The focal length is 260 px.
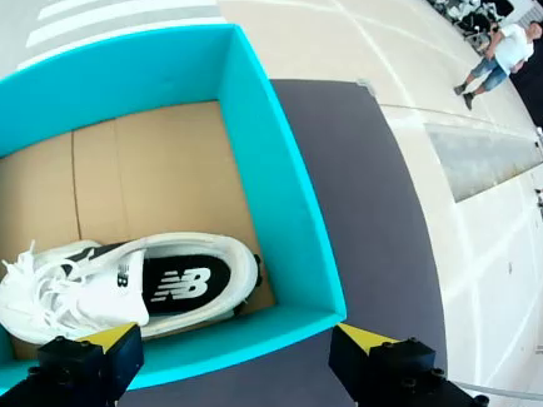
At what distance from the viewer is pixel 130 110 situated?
0.30 m

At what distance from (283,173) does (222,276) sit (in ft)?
0.35

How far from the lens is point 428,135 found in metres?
1.80

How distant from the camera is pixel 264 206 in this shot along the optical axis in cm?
27.3

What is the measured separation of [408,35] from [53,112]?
3.54m

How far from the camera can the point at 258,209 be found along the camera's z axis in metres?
0.29

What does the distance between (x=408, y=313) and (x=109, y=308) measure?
16.19 inches

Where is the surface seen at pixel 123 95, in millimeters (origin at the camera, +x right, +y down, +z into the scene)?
(-175, -138, 267)

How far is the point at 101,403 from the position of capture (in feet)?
0.17

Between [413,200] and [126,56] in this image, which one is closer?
[126,56]

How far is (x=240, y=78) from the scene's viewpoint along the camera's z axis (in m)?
0.26

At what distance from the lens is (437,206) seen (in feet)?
5.17

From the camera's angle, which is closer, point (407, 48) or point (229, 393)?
point (229, 393)

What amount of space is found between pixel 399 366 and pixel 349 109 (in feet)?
1.48

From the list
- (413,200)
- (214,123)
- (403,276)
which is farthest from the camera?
(413,200)

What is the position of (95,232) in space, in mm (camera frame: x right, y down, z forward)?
(-202, 29, 255)

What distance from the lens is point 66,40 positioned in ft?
1.03

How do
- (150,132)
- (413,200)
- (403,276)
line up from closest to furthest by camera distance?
(150,132)
(403,276)
(413,200)

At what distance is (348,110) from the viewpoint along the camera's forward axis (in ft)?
1.44

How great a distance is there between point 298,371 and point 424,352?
27.2 centimetres

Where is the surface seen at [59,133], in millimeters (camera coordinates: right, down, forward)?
(-279, -106, 262)

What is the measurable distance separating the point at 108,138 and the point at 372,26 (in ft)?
9.38

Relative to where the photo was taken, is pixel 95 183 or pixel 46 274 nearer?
pixel 46 274
